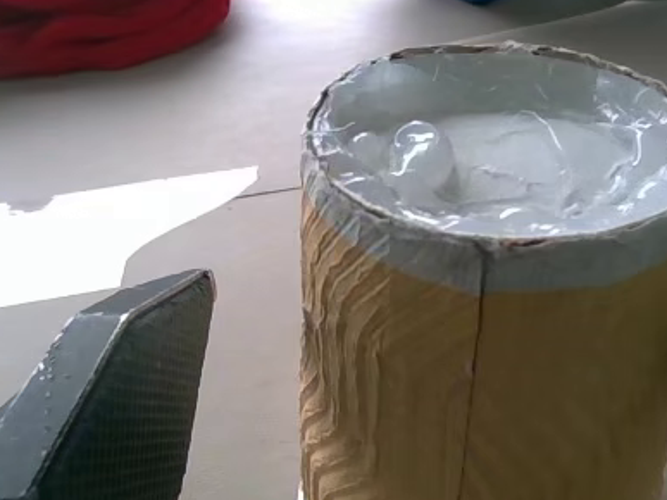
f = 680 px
Operator: What's nearer the camera in this picture, the spot at pixel column 626, row 295 or the spot at pixel column 462, row 19?
Robot: spot at pixel column 626, row 295
Operator: Checking: how far is the spot at pixel column 352, row 123 from my camera right now? (in millimetres) Leave out the unit.
Robot: 92
Operator: depth check: the spot at pixel column 528, row 75 vs the spot at pixel column 369, row 178, which is farther
Robot: spot at pixel column 528, row 75
Operator: What's the z-distance of the spot at pixel column 126, row 297 from the camera? (in millimetres) Leave out the unit.
Robot: 86
Operator: camera to the spot at pixel column 180, row 442 distance pls
(in millimetres) Leave out the unit.
Robot: 88
Operator: What's the 3D distance the spot at pixel column 528, row 75 to the spot at pixel column 126, row 297? (in millimetres) Leave out the unit.
Robot: 67
